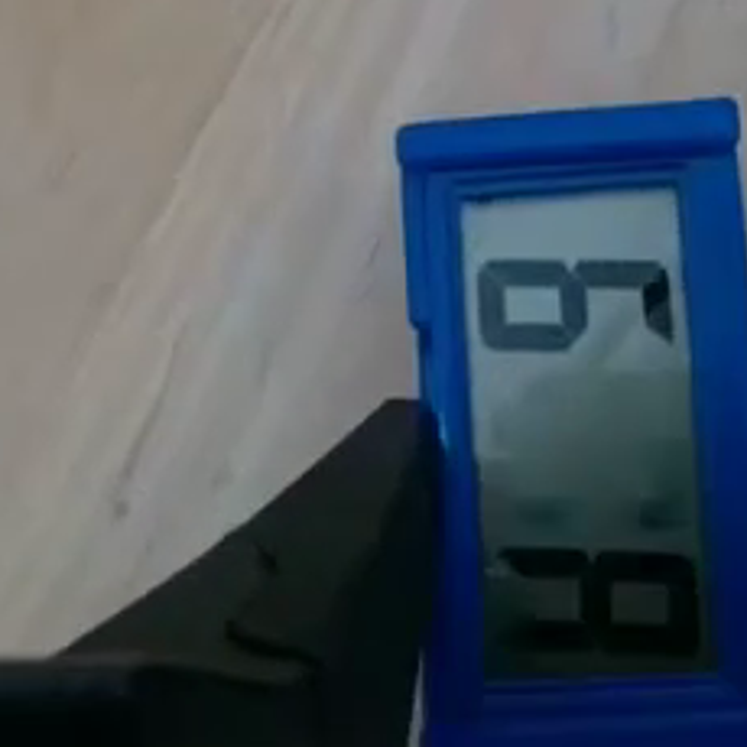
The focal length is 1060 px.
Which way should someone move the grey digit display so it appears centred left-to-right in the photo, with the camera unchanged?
left
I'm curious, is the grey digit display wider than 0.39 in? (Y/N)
Y
